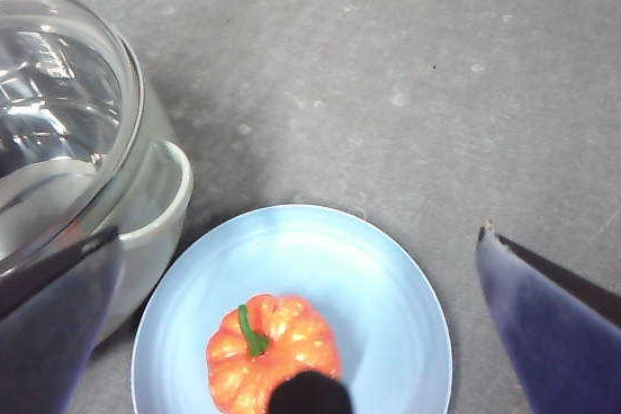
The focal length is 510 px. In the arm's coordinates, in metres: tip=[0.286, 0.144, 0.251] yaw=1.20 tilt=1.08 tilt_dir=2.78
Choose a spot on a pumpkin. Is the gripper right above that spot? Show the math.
Pumpkin: at (271, 352)
Going straight down, the gripper lands: below the picture
Gap right in the picture ≈ -0.017 m
Gap up in the picture ≈ 0.030 m
Picture right, in the arm's axes = (cos(yaw), sin(yaw)) = (cos(1.20), sin(1.20)) = (0.362, 0.932)
Picture up, in the arm's axes = (-sin(yaw), cos(yaw)) = (-0.932, 0.362)
Move = gap right · picture right + gap up · picture up = -0.017 · (0.362, 0.932) + 0.030 · (-0.932, 0.362) = (-0.034, -0.005) m
Target = tip + move = (0.286, 0.144) + (-0.034, -0.005) = (0.252, 0.139) m
Distance to move = √((-0.034)² + (-0.005)²) = 0.034 m
Lined up (within 0.02 m)? 0.034 ≥ 0.02, so no
